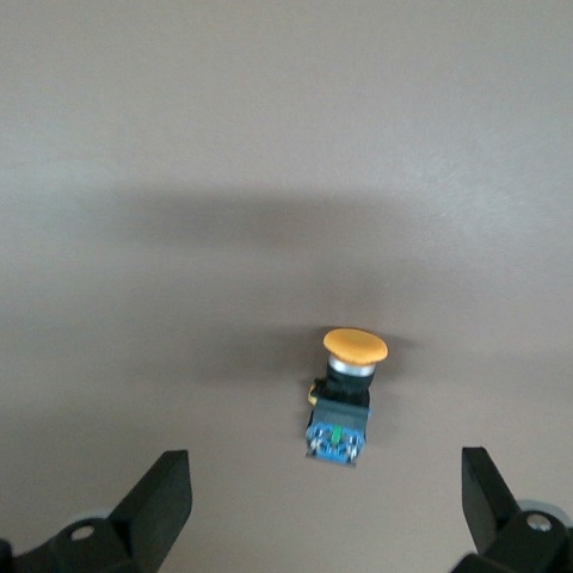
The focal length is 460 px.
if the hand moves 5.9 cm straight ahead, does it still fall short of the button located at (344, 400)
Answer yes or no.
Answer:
yes
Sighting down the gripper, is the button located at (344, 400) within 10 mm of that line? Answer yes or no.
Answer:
no
